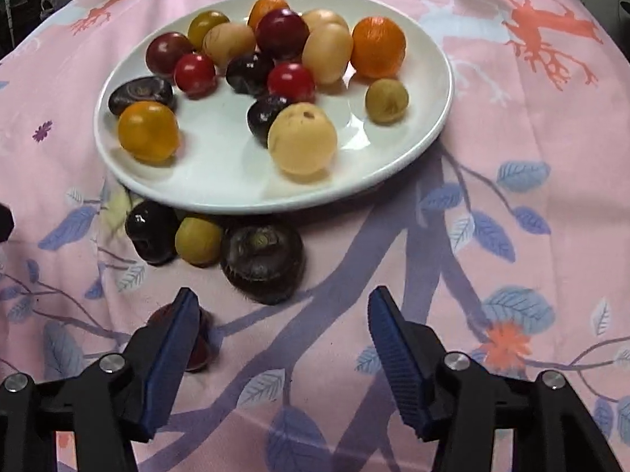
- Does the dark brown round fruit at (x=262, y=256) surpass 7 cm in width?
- no
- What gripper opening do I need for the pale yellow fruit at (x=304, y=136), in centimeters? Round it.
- roughly 4 cm
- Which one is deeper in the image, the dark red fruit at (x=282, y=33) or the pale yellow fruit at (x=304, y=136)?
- The dark red fruit lies farther out.
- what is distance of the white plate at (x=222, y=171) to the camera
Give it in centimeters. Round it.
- I'd estimate 21 cm.
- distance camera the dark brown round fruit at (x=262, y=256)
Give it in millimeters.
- 159 mm, roughly.
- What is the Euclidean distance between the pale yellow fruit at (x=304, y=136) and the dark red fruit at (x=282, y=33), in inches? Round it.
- 4 in
